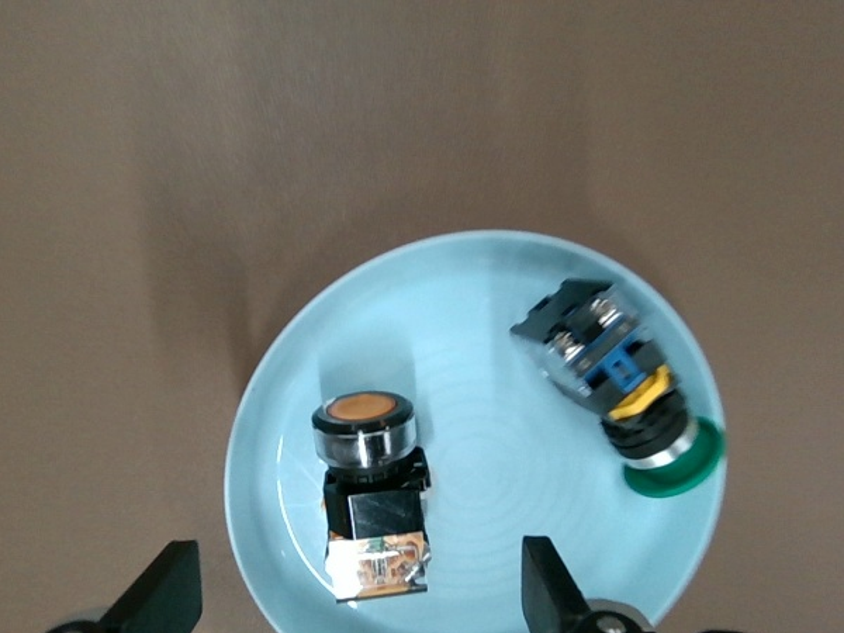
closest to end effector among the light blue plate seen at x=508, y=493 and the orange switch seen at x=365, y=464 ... The orange switch
